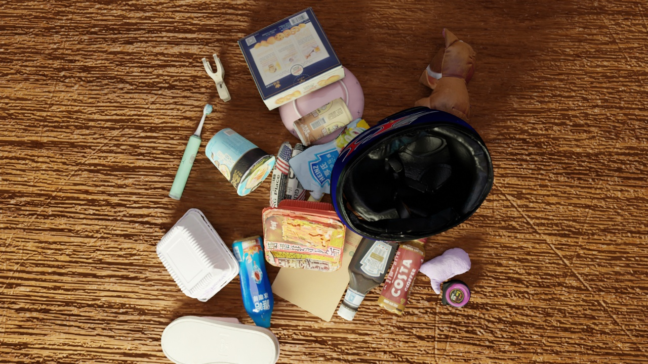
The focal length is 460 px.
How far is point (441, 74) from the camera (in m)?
0.917
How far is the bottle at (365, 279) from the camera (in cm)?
98.6
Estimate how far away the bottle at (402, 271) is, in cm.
97.8
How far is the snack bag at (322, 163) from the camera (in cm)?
98.7
